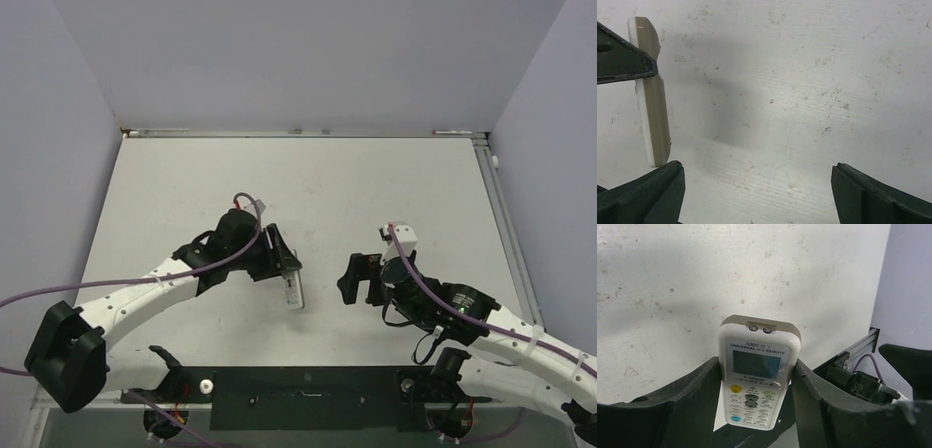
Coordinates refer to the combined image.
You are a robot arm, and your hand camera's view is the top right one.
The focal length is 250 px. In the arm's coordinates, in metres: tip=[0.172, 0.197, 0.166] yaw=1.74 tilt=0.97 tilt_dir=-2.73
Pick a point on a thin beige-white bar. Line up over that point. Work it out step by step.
Thin beige-white bar: at (653, 112)
Going straight down, the gripper lands at: (804, 157)
Offset right in the image ≈ -0.108 m
Offset up in the image ≈ 0.041 m
Image right, in the arm's axes = (cos(yaw), sin(yaw)) = (cos(1.74), sin(1.74)) = (-0.168, 0.986)
Image up, in the arm's axes = (-sin(yaw), cos(yaw)) = (-0.986, -0.168)
Move = offset right × image right + offset up × image up = -0.108 × (-0.168, 0.986) + 0.041 × (-0.986, -0.168) = (-0.022, -0.113) m
Target = tip + move = (0.172, 0.197) + (-0.022, -0.113) = (0.150, 0.084) m
Distance to move = √((-0.022)² + (-0.113)²) = 0.115 m
Already lined up (within 0.02 m)? 0.115 ≥ 0.02, so no
